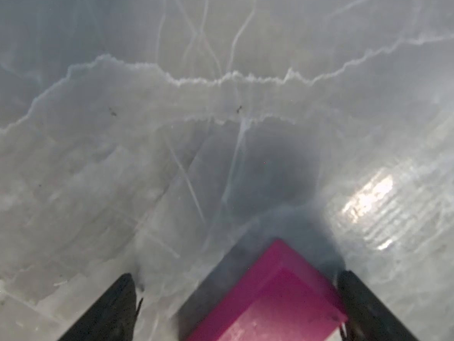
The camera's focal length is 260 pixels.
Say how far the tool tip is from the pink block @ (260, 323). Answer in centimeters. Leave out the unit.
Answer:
1.3
